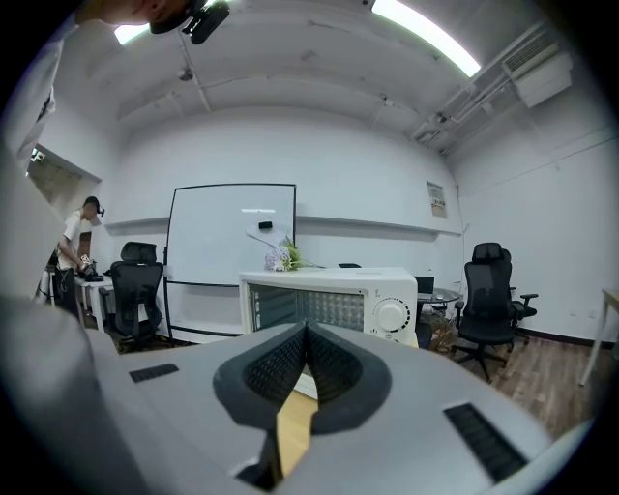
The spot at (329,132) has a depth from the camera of 1.5 meters.
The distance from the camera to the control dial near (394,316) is 0.2 meters.
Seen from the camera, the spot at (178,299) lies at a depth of 1.2 meters.
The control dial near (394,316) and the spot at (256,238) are 1.1 meters apart.
